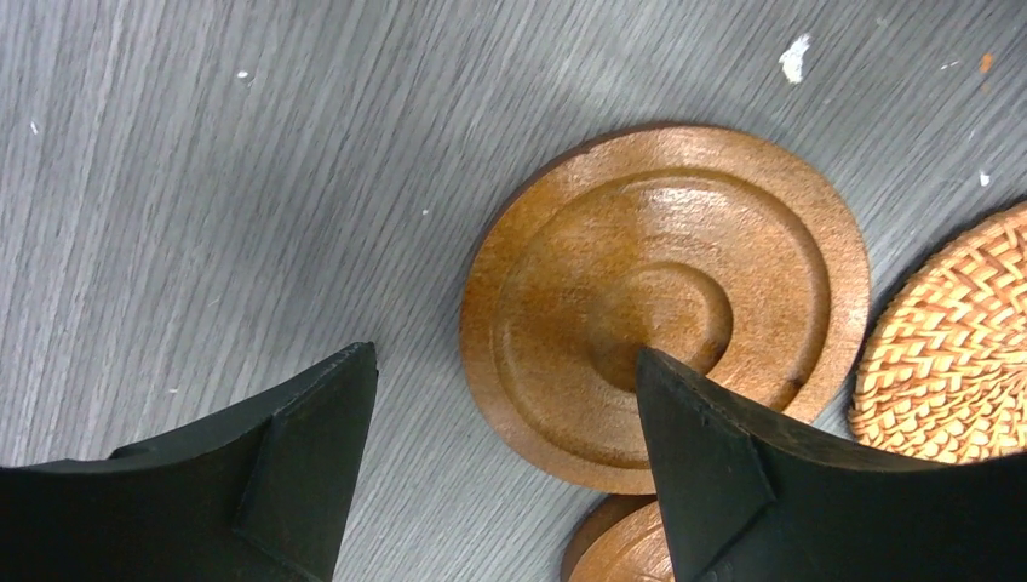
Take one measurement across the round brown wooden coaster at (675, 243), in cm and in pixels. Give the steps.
True size ≈ 10.7 cm
Edges: (470, 386), (849, 212)
Size in the image = √((849 − 470)² + (386 − 212)²) = 417 px
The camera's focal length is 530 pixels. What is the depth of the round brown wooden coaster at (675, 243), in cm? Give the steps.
Depth = focal length × true size / size in the image = 530 × 10.7 / 417 = 13.6 cm
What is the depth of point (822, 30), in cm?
12.1
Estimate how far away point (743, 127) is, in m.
0.130
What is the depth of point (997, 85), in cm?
12.7
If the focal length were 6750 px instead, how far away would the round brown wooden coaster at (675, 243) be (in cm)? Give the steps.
Depth = focal length × true size / size in the image = 6750 × 10.7 / 417 = 173.2 cm
